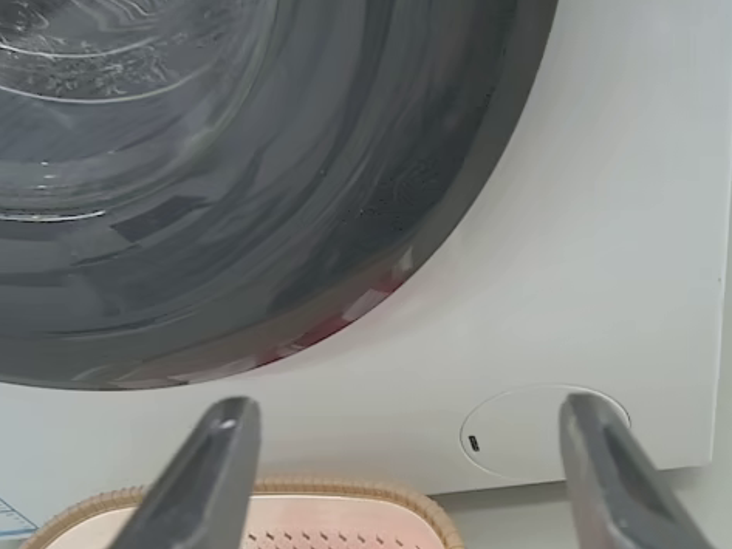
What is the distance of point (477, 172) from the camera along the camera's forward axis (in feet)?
1.13

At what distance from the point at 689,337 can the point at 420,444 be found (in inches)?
7.20

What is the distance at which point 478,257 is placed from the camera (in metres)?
0.40

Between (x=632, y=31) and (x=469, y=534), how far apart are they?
0.38 meters

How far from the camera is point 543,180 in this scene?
371 millimetres

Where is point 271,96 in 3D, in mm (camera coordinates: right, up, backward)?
(-39, 75, -350)

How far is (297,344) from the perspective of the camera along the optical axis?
41.3cm

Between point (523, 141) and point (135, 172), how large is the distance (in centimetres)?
18.3

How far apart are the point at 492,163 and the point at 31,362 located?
26.5cm

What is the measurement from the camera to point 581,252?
15.55 inches

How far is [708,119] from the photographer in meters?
0.35

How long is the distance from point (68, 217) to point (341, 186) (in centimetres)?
14.0

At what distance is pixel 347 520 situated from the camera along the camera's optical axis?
0.42 meters

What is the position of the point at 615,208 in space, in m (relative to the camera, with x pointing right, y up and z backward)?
(0.124, 0.033, -0.378)

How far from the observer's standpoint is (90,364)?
0.41 m

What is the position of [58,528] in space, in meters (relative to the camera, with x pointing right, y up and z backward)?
(-0.185, -0.152, -0.457)

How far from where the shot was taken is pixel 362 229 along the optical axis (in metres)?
0.36
